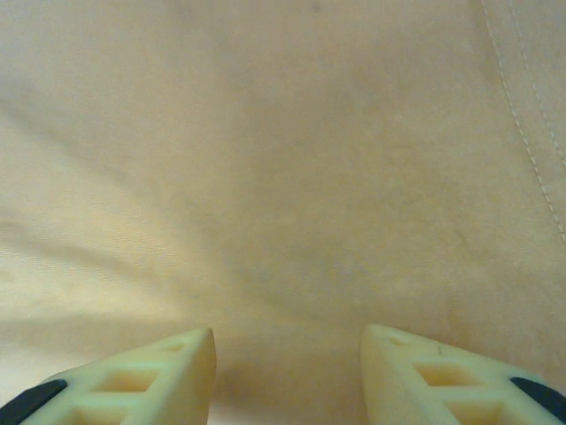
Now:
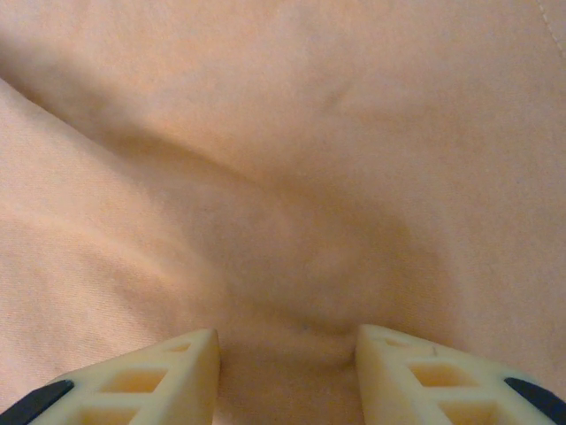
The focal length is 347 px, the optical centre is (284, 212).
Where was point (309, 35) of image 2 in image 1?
out of view
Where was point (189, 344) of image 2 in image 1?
on the gripper
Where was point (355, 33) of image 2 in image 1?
out of view
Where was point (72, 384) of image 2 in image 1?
on the gripper
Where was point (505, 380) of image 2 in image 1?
on the gripper
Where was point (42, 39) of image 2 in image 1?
out of view
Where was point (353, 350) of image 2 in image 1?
moved
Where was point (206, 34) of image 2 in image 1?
out of view
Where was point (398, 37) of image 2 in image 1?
out of view
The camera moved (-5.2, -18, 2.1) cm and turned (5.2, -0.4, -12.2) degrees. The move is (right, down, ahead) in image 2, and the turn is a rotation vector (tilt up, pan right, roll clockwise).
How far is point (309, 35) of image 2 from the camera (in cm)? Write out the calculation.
Match in image 1: out of view, so can't triangulate
Estimated depth ≈ 10.4 cm
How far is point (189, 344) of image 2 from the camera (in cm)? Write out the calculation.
Match in image 1: it moves with the camera, so can't triangulate
Estimated depth ≈ 8.0 cm
